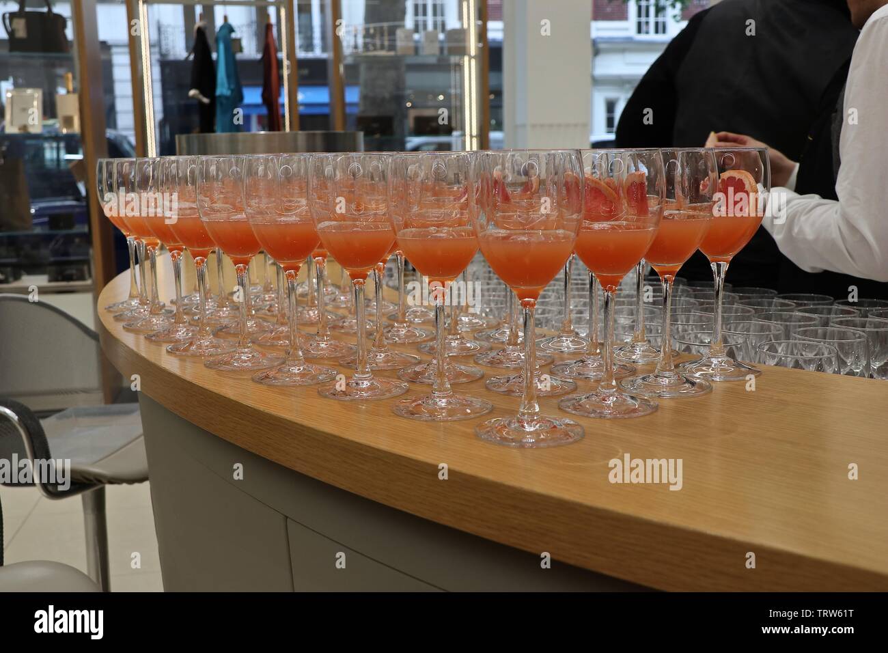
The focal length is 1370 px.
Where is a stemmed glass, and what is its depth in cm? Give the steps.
Position in the image: (527, 259)
Endpoints: (527, 150), (530, 446)
Size in pixels = sqrt((530 - 527)^2 + (446 - 150)^2) = 296 px
Physical size: about 20.4 cm
Distance = focal length * physical size / size in pixels = 1370 * 20.4 / 296 = 94.4 cm
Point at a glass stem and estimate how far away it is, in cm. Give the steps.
Position in the image: (529, 365)
Endpoints: (529, 299), (529, 420)
Size in pixels = 420 - 299 = 121 px
Physical size: about 8.5 cm
Distance = focal length * physical size / size in pixels = 1370 * 8.5 / 121 = 96.2 cm
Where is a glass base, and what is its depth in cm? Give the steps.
Position in the image: (530, 432)
Endpoints: (475, 431), (583, 432)
Size in pixels = sqrt((583 - 475)^2 + (432 - 431)^2) = 108 px
Physical size: about 7.5 cm
Distance = focal length * physical size / size in pixels = 1370 * 7.5 / 108 = 95.1 cm
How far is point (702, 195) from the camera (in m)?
1.048
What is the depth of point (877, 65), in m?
1.287
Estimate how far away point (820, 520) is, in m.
0.834
